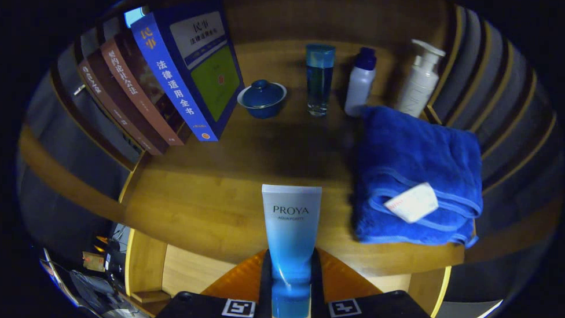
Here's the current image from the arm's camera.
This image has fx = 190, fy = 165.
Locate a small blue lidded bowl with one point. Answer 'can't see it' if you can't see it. (261, 98)
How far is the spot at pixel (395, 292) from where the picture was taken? 5.0 cm
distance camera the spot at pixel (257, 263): 10.5 cm
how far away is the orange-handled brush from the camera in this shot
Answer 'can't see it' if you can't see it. can't see it
